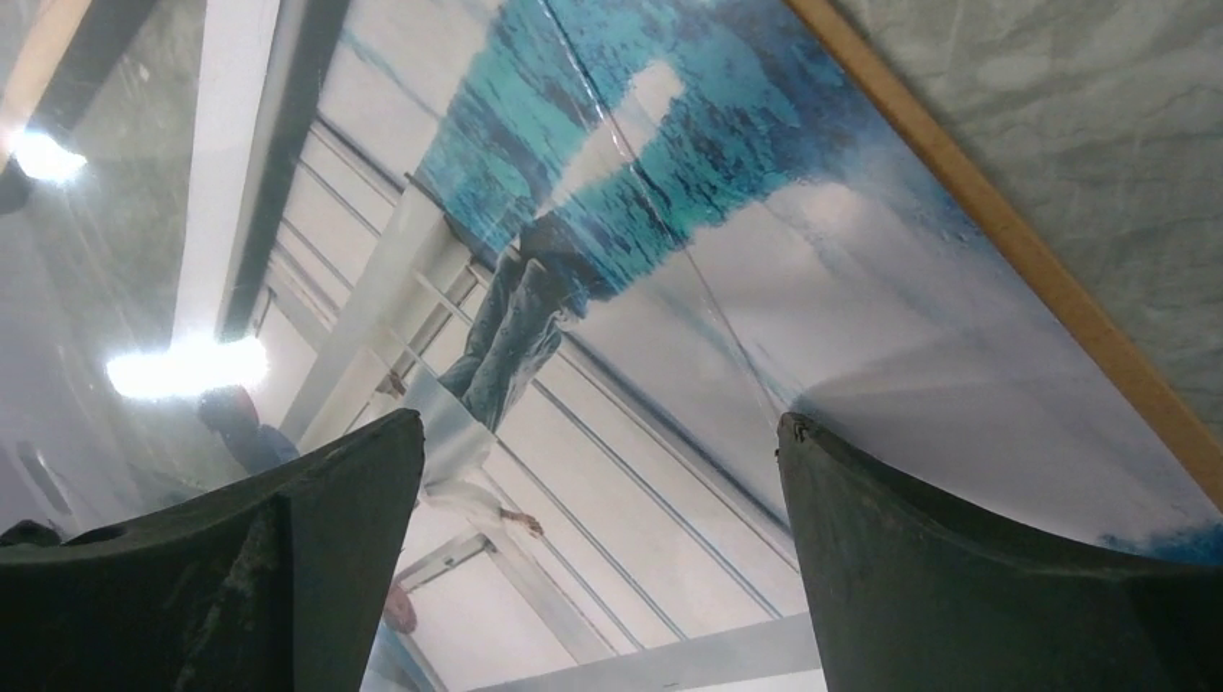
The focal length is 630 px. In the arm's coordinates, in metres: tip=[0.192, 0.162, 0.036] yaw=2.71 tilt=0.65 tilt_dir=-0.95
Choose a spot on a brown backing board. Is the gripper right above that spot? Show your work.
Brown backing board: pixel (1140, 382)
Spot straight below the gripper: (653, 371)
Gap right in the image ≈ 0.096 m
Gap up in the image ≈ 0.031 m
Image right, in the arm's axes = (cos(yaw), sin(yaw)) = (cos(2.71), sin(2.71)) = (-0.908, 0.418)
Image up, in the arm's axes = (-sin(yaw), cos(yaw)) = (-0.418, -0.908)
Move = gap right × image right + gap up × image up = 0.096 × (-0.908, 0.418) + 0.031 × (-0.418, -0.908) = (-0.100, 0.012) m
Goal = tip + move = (0.192, 0.162) + (-0.100, 0.012) = (0.092, 0.174) m
Distance to move = √((-0.100)² + 0.012²) = 0.101 m
Lined up (within 0.02 m)? 0.101 ≥ 0.02, so no
